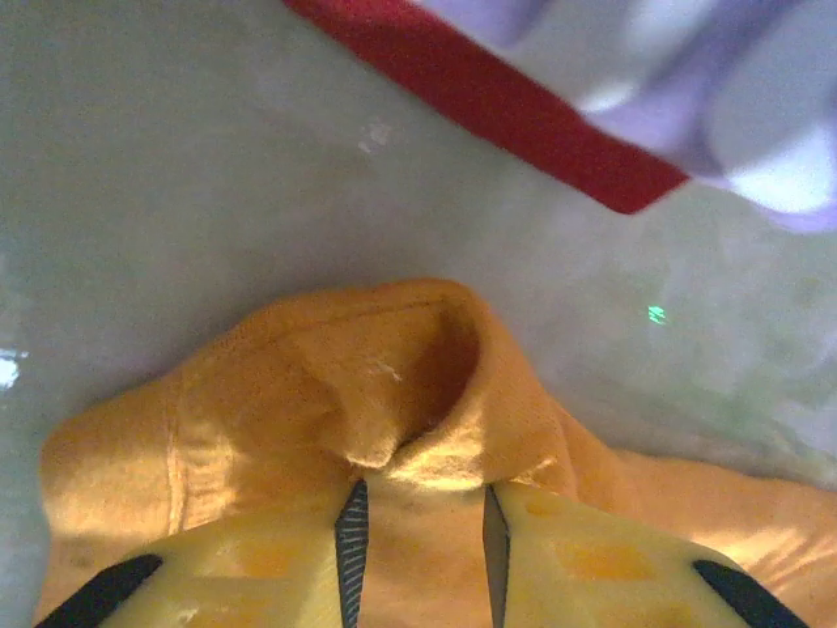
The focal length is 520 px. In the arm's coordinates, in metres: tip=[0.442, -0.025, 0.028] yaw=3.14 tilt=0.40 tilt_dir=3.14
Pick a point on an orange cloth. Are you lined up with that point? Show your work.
Orange cloth: pixel (327, 380)
Spot straight below the gripper: (424, 474)
Error right in the image ≈ -0.015 m
Error up in the image ≈ 0.022 m
Image right, in the arm's axes = (cos(yaw), sin(yaw)) = (cos(3.14), sin(3.14)) = (-1.000, 0.002)
Image up, in the arm's axes = (-sin(yaw), cos(yaw)) = (-0.002, -1.000)
Move = error right · image right + error up · image up = -0.015 · (-1.000, 0.002) + 0.022 · (-0.002, -1.000) = (0.015, -0.022) m
Goal = tip + move = (0.442, -0.025) + (0.015, -0.022) = (0.457, -0.047) m
Distance to move = √(0.015² + (-0.022)²) = 0.027 m
Lined up (within 0.02 m)? 0.027 ≥ 0.02, so no
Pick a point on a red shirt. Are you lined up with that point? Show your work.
Red shirt: pixel (523, 111)
Spot straight below the gripper: (424, 474)
Error right in the image ≈ 0.014 m
Error up in the image ≈ 0.062 m
Image right, in the arm's axes = (cos(yaw), sin(yaw)) = (cos(3.14), sin(3.14)) = (-1.000, 0.002)
Image up, in the arm's axes = (-sin(yaw), cos(yaw)) = (-0.002, -1.000)
Move = error right · image right + error up · image up = 0.014 · (-1.000, 0.002) + 0.062 · (-0.002, -1.000) = (-0.014, -0.062) m
Goal = tip + move = (0.442, -0.025) + (-0.014, -0.062) = (0.428, -0.087) m
Distance to move = √((-0.014)² + (-0.062)²) = 0.064 m
Lined up (within 0.02 m)? 0.064 ≥ 0.02, so no
